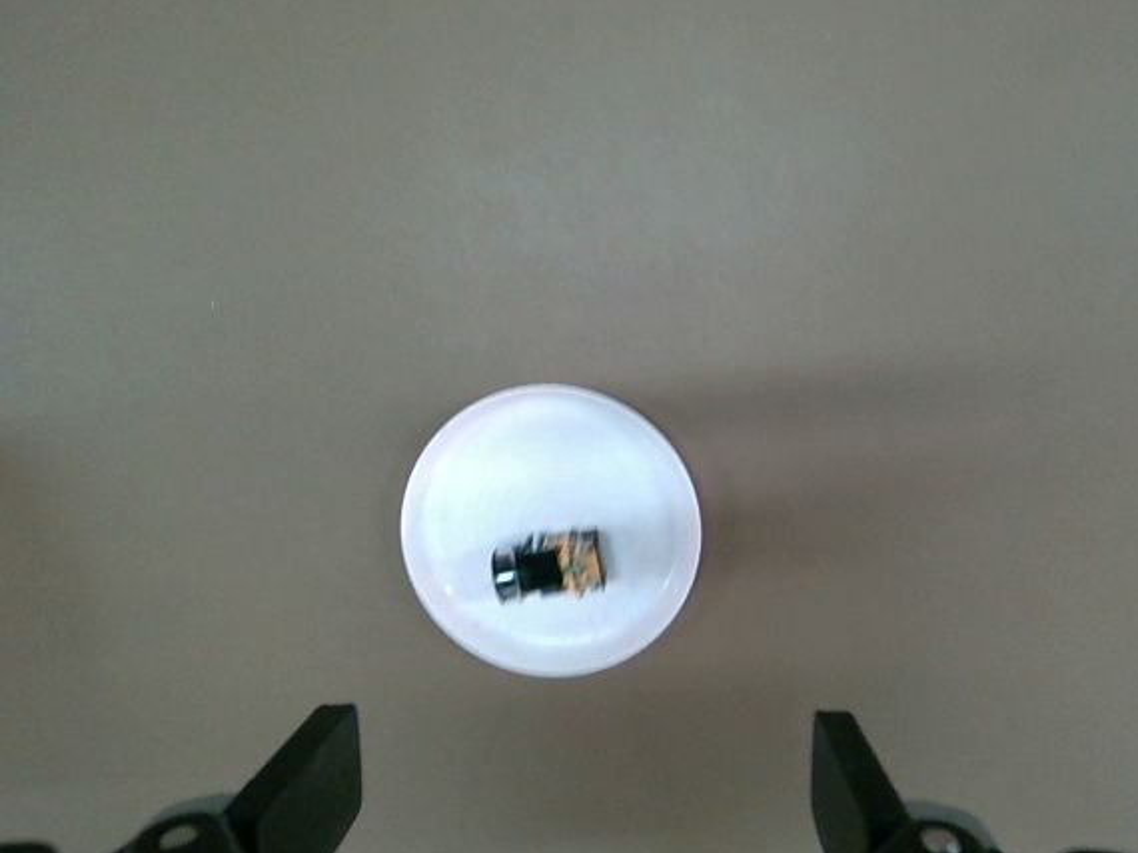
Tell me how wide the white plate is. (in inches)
about 7.3in
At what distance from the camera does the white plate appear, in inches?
about 19.0in
